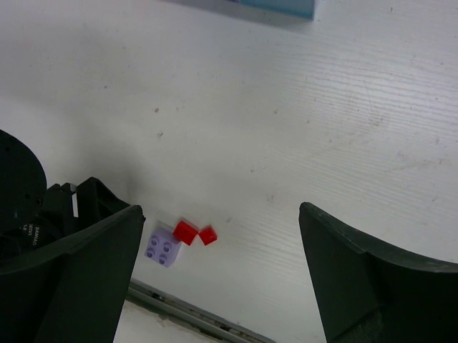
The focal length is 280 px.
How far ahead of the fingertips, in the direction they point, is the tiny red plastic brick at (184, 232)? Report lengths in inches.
2.7 inches
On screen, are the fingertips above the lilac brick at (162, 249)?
yes
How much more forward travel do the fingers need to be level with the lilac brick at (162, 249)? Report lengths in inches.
2.1 inches
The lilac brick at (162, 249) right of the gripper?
no
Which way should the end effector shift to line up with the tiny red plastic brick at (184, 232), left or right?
left
